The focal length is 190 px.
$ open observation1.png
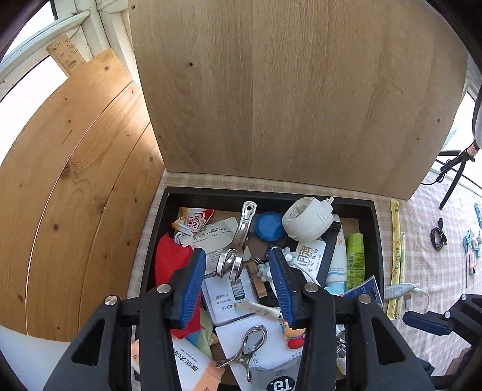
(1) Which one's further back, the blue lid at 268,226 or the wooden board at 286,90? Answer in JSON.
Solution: {"estimate": "blue lid"}
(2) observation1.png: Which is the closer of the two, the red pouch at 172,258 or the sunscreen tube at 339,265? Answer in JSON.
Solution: {"estimate": "red pouch"}
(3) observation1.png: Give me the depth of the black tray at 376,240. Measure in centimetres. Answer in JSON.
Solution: {"estimate_cm": 22.3}
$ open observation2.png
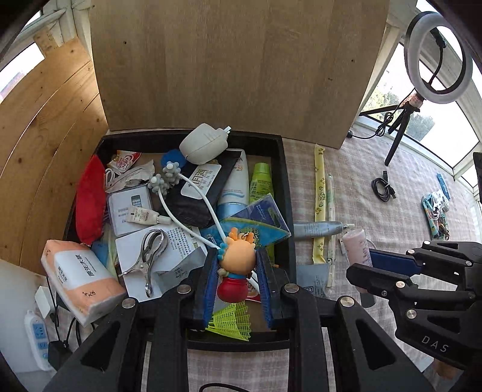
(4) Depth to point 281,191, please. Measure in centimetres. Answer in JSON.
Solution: {"estimate_cm": 26.3}
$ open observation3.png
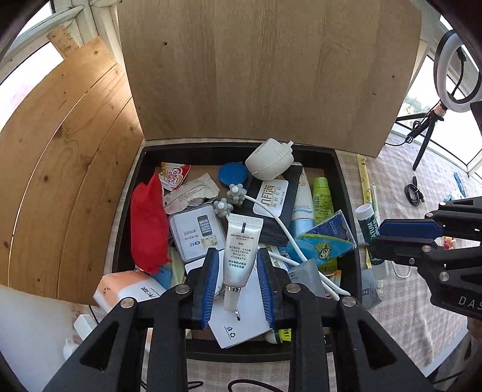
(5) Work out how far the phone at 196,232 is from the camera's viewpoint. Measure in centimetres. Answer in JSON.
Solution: {"estimate_cm": 23.9}
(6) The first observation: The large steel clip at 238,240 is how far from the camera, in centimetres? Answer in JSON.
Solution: {"estimate_cm": 22.4}
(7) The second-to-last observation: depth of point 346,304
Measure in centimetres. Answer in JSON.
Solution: {"estimate_cm": 6.3}
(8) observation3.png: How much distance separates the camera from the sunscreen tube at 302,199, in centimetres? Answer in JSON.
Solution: {"estimate_cm": 27.0}
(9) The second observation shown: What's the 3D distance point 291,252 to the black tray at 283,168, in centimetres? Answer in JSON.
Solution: {"estimate_cm": 12.6}
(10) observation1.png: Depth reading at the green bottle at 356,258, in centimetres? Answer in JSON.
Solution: {"estimate_cm": 23.8}
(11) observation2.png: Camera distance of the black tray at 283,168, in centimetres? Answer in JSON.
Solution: {"estimate_cm": 27.3}
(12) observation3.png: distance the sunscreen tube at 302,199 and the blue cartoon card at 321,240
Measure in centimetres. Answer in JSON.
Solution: {"estimate_cm": 6.9}
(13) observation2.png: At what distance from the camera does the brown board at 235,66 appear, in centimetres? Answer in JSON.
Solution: {"estimate_cm": 25.1}
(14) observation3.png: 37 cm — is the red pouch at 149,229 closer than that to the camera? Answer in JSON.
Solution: {"estimate": true}
